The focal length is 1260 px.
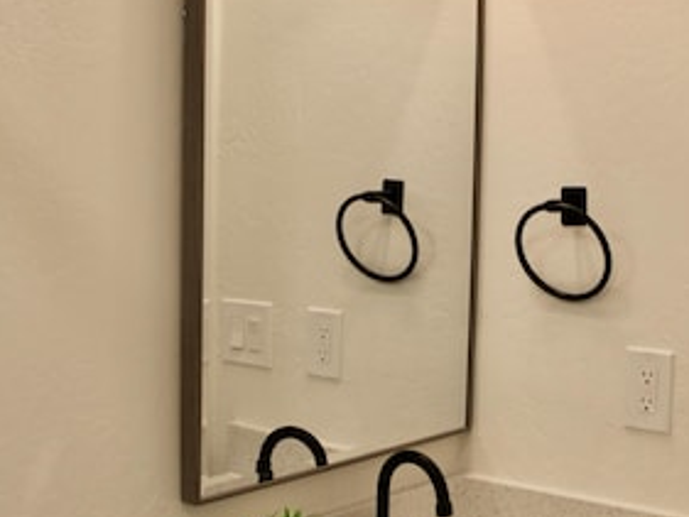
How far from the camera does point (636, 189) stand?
1940 mm

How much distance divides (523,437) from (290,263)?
0.54 meters

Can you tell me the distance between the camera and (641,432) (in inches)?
76.6

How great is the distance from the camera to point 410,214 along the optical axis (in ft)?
6.65

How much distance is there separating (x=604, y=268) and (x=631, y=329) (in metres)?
0.11

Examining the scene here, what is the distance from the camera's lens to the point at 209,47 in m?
1.68

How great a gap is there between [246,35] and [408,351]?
1.93 ft

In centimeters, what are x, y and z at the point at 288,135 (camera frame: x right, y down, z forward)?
(-8, -18, 183)

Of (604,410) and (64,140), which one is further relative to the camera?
(604,410)

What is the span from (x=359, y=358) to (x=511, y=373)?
0.30 meters

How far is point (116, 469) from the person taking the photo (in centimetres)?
161

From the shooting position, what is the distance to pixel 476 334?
2.14 meters

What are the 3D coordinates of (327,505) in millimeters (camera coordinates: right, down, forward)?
(-26, 380, 1927)

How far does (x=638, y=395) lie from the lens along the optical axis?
1.94m

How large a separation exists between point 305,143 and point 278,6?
7.9 inches

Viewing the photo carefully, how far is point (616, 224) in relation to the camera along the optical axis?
1.96 metres

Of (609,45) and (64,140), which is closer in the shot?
(64,140)

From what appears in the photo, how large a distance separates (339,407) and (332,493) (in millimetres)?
136

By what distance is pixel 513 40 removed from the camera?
82.0 inches

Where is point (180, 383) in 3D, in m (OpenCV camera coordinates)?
(-0.22, 0.17, 1.68)
